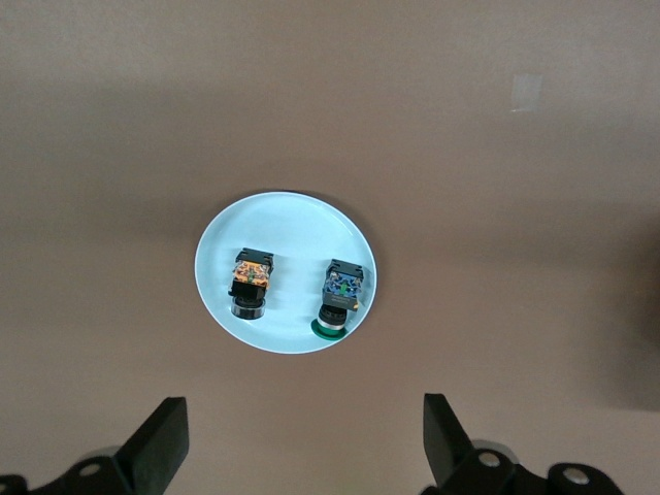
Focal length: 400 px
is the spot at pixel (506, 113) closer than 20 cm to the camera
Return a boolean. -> False
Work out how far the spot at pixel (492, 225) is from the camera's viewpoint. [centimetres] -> 39.5 cm
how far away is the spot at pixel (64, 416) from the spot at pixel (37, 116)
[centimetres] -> 38.4 cm
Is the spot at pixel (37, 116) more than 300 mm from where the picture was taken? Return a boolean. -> True
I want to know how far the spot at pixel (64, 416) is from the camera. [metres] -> 0.522 m
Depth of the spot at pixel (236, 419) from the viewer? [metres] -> 0.514 m
